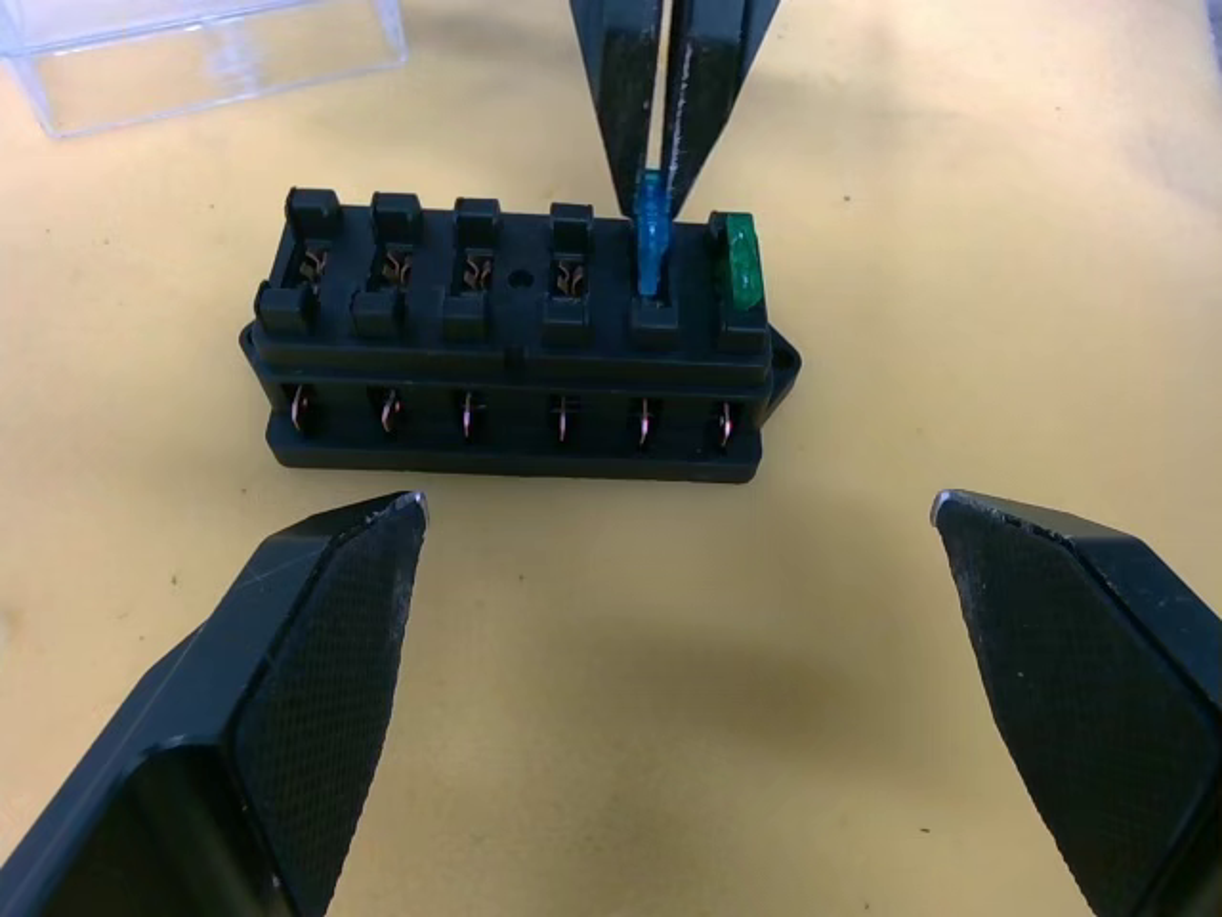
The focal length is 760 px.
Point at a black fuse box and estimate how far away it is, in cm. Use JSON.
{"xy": [478, 339], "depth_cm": 12.5}
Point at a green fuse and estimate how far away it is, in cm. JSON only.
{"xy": [739, 228], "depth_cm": 13.2}
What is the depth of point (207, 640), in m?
0.063
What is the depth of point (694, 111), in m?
0.113
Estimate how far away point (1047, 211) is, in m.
0.192
